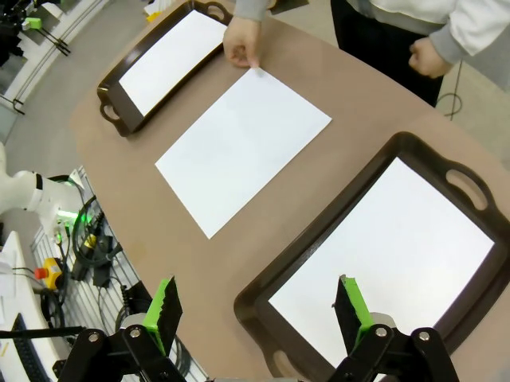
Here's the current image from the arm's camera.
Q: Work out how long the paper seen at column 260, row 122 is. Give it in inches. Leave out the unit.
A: 11.6
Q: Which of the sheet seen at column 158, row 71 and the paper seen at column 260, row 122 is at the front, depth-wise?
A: paper
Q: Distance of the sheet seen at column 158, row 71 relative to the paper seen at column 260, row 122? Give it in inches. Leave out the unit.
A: 13.7
